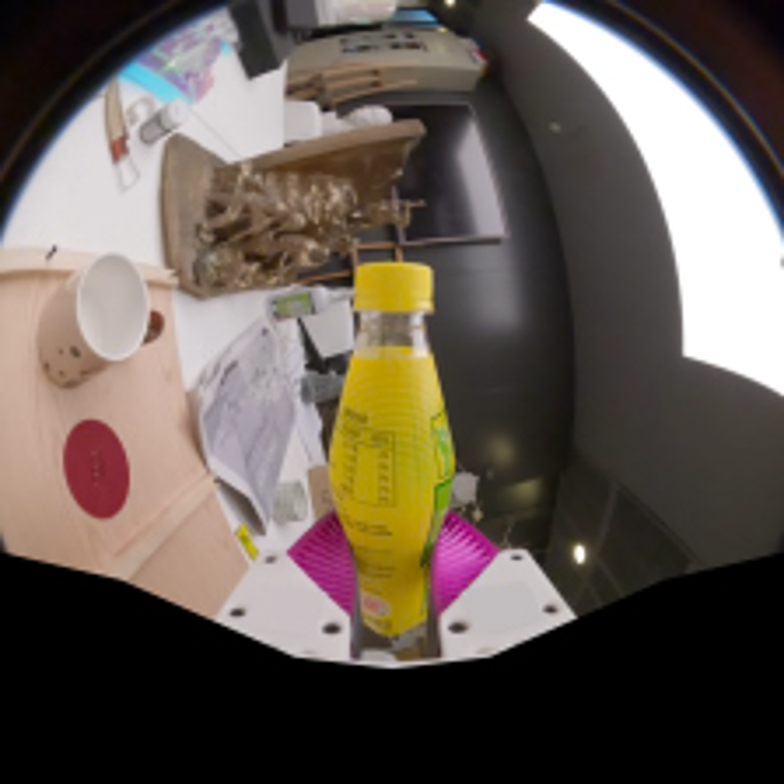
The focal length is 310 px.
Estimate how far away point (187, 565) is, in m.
0.255
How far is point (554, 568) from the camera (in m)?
3.103
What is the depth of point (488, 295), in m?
2.376
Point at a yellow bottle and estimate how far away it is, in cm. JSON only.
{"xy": [390, 453], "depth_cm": 9.9}
